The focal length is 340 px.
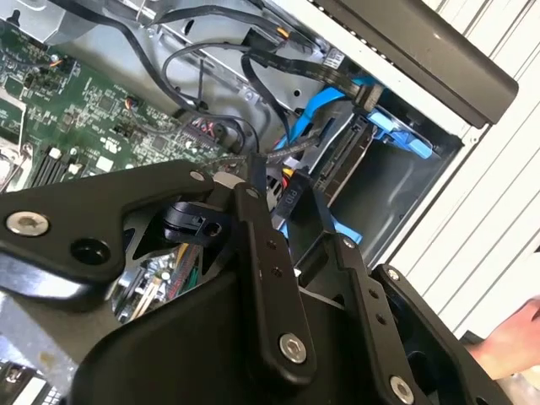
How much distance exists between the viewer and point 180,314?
69mm

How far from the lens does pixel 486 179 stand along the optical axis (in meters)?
0.386

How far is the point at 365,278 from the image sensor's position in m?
0.102

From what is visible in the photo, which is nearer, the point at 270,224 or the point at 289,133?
the point at 270,224

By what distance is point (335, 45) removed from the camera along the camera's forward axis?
7.01 inches

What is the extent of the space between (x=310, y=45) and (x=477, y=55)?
10.0 cm

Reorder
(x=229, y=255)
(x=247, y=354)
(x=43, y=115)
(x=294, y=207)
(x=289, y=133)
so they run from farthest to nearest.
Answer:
(x=43, y=115)
(x=289, y=133)
(x=294, y=207)
(x=229, y=255)
(x=247, y=354)

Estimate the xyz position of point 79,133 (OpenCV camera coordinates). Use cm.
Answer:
(-18.0, -6.4, 31.6)

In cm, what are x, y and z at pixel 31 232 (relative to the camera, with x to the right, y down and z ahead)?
(-4.5, 0.6, 6.3)

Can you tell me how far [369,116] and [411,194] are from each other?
6.8 centimetres

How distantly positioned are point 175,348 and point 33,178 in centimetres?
33.6

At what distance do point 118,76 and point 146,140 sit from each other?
6.6 centimetres

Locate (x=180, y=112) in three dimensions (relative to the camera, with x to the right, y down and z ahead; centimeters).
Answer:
(-8.6, -8.7, 32.7)

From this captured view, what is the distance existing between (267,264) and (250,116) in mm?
275

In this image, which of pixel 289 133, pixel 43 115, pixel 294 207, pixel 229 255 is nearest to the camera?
pixel 229 255

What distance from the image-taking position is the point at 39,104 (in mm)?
306

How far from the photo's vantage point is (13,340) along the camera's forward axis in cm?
6.2

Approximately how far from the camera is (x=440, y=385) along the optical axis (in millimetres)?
87

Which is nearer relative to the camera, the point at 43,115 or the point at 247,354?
the point at 247,354

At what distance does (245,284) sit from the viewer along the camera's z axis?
0.265 feet

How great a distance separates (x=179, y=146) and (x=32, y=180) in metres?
0.145

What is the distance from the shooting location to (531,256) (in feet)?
1.662

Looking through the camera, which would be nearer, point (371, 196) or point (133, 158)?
point (371, 196)
